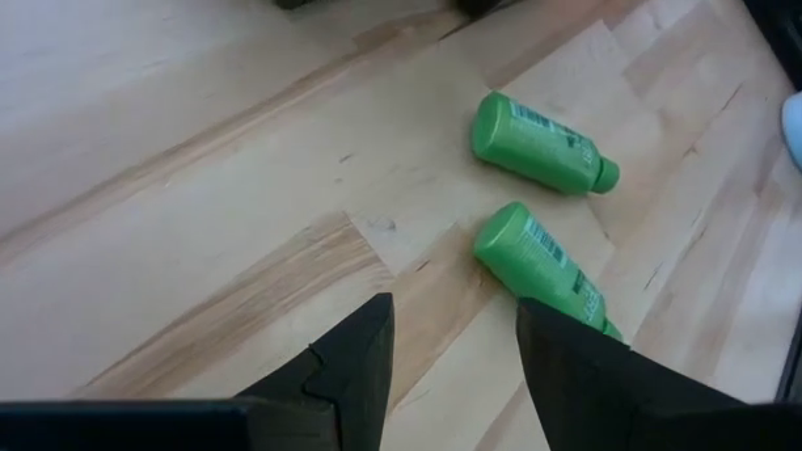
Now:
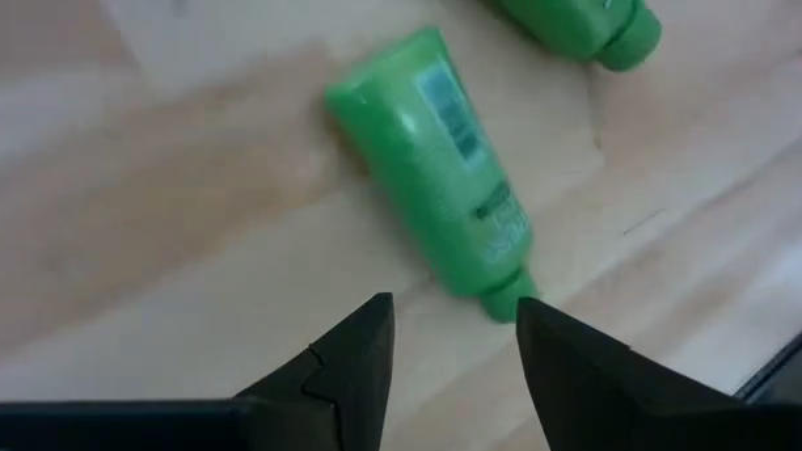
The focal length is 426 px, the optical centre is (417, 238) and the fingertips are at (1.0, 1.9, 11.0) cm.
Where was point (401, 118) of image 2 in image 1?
[522, 249]
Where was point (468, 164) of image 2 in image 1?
[561, 264]
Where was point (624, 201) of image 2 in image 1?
[636, 267]
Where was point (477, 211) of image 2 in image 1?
[574, 289]
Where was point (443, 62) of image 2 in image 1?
[531, 216]
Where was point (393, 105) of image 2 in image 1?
[516, 244]
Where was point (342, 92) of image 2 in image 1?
[485, 247]
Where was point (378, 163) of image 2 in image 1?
[509, 278]
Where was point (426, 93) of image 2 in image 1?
[532, 233]
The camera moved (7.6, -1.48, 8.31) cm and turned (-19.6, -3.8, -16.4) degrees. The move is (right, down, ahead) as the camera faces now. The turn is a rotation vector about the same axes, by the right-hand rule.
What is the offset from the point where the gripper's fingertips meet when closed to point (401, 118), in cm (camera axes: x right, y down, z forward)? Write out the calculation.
Match in image 1: (522, 249)
Lens distortion: small
Corrected for the turn = (522, 249) rotated by (19.6, 3.8, 16.4) degrees = (571, 136)
Disparity in x = 571 − 401 = 170 px
Pixels from centre = 571 − 417 = 154 px
Depth = (focal length × move right − pixels from centre × move ahead) ÷ disparity = (426 × 7.6 − 154 × 8.31) ÷ 170 = (3237.6 − 1279.74) ÷ 170 = 1957.86 ÷ 170 = 11.5 cm
Right of the camera = (x − centre x) × depth ÷ focal length = (401 − 417) × 11.5 ÷ 426 = -0.4 cm
Down from the camera = (y − centre y) × depth ÷ focal length = (118 − 238) × 11.5 ÷ 426 = -3.2 cm
Offset = (right, down, depth) − fingertips = (-0.4, -3.2, 11.5) − (1.0, 1.9, 11.0) = (-1.4, -5.1, 0.5) cm
Between the fingers? no
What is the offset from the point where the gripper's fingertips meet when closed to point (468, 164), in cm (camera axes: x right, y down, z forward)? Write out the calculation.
Match in image 1: (561, 264)
Lens distortion: small
Corrected for the turn = (561, 264) rotated by (19.6, 3.8, 16.4) degrees = (604, 163)
Disparity in x = 604 − 468 = 136 px
Pixels from centre = 604 − 417 = 187 px
Depth = (focal length × move right − pixels from centre × move ahead) ÷ disparity = (426 × 7.6 − 187 × 8.31) ÷ 136 = (3237.6 − 1553.97) ÷ 136 = 1683.63 ÷ 136 = 12.4 cm
Right of the camera = (x − centre x) × depth ÷ focal length = (468 − 417) × 12.4 ÷ 426 = 1.5 cm
Down from the camera = (y − centre y) × depth ÷ focal length = (164 − 238) × 12.4 ÷ 426 = -2.2 cm
Offset = (right, down, depth) − fingertips = (1.5, -2.2, 12.4) − (1.0, 1.9, 11.0) = (0.5, -4.1, 1.4) cm
Between the fingers? no
